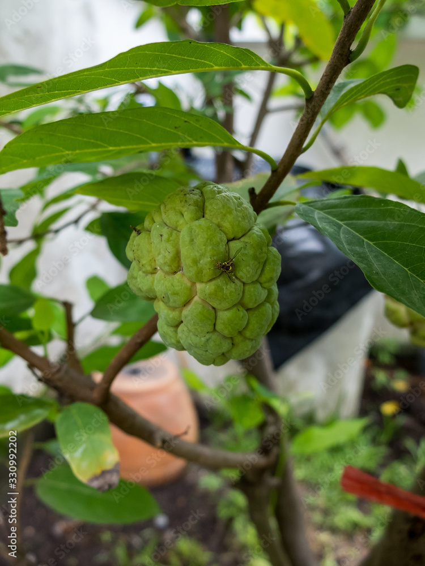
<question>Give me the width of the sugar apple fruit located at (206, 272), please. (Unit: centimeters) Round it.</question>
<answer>roughly 7 centimeters</answer>
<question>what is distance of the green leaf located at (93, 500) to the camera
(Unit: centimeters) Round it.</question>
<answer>roughly 43 centimeters</answer>
